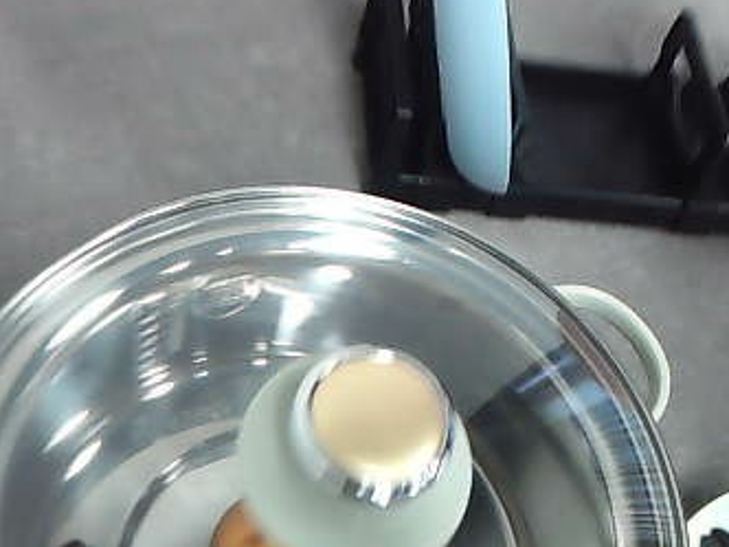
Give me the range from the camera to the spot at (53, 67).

Close to 0.579 metres.

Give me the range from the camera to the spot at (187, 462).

Close to 0.417 metres.

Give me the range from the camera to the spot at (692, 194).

Close to 0.591 metres.

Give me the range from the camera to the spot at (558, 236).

Close to 0.587 metres.

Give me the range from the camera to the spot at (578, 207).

Close to 0.585 metres.

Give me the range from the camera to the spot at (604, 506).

Close to 0.357 metres.

